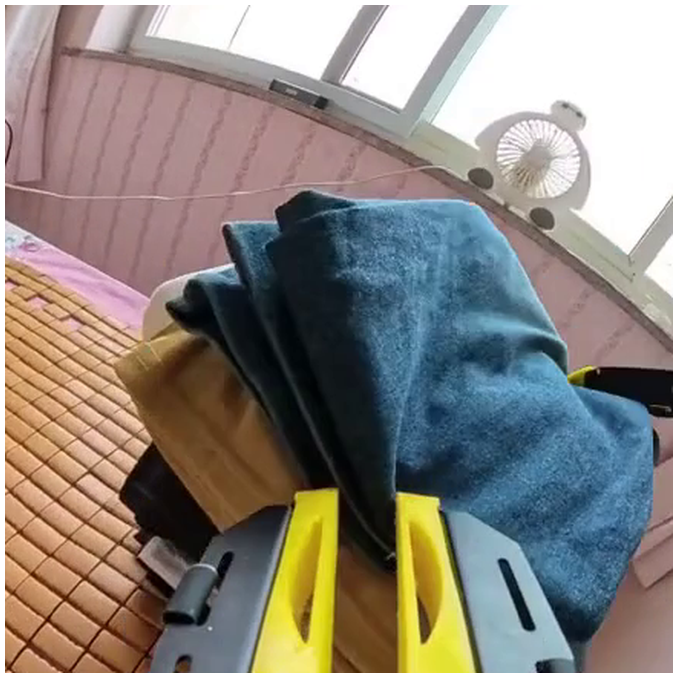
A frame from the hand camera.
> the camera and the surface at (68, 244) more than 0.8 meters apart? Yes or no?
yes
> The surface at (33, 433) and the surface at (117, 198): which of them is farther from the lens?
the surface at (117, 198)
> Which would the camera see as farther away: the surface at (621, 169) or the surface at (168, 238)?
the surface at (168, 238)
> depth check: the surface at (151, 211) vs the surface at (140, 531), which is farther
the surface at (151, 211)
